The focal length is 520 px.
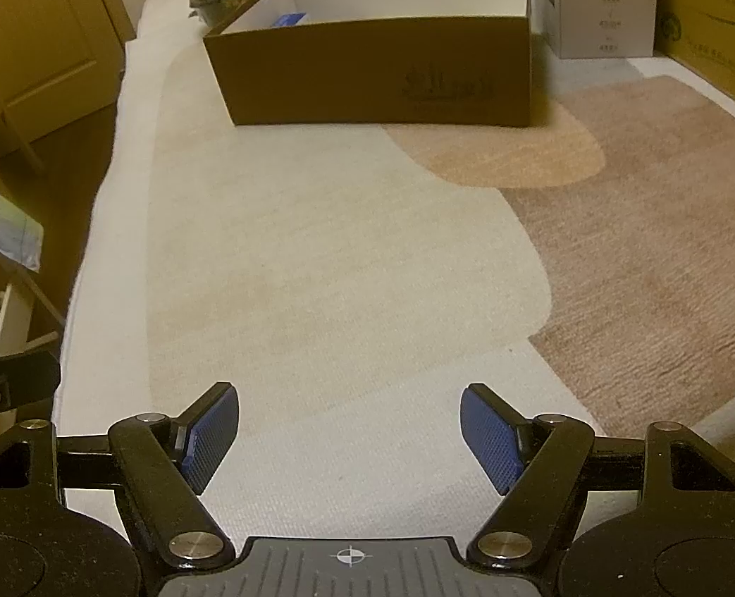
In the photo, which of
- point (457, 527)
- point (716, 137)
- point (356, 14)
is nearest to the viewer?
point (457, 527)

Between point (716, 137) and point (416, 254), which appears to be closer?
point (416, 254)

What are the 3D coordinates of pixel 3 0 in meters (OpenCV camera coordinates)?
(-1.399, -1.130, 1.427)

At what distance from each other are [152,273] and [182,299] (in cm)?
5.4

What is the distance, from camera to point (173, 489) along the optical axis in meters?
0.07

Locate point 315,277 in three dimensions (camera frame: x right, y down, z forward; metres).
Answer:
(-0.040, -0.016, 0.407)

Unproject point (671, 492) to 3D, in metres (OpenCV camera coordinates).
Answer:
(0.045, 0.029, 0.065)

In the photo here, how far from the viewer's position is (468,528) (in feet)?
0.87

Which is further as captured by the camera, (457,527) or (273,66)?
(273,66)

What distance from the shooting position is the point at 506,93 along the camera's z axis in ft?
1.53

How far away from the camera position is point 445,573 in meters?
0.06

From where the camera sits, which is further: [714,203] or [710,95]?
[710,95]

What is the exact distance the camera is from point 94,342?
402mm

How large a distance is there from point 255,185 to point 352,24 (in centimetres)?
18.3

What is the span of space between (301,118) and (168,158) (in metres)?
0.17

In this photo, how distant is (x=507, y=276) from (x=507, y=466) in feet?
0.94

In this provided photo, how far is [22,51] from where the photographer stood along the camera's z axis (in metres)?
1.61

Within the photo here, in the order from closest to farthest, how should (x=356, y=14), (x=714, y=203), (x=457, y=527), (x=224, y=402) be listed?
(x=224, y=402) < (x=457, y=527) < (x=714, y=203) < (x=356, y=14)

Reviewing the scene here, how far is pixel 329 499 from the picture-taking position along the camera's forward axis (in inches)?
11.42

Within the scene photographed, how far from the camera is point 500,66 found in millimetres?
445

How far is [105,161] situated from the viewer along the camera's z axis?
1.59 m

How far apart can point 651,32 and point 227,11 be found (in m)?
0.66

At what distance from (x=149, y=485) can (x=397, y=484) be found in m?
0.24
